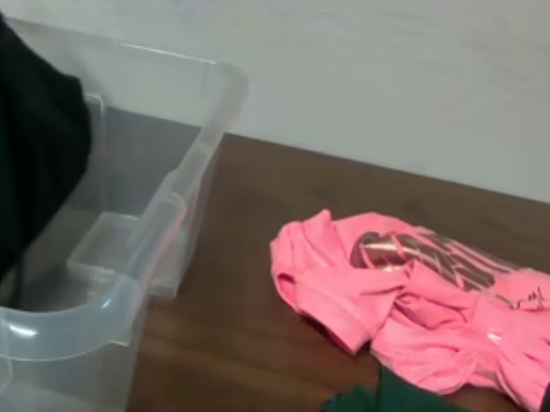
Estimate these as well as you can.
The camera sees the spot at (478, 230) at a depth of 54.0 centimeters.
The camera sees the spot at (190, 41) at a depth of 58.4 centimeters.
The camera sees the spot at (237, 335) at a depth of 35.9 centimeters.
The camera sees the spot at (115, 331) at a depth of 16.6 centimeters.
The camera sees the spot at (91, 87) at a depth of 38.8 centimeters.
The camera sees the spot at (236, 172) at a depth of 55.2 centimeters.
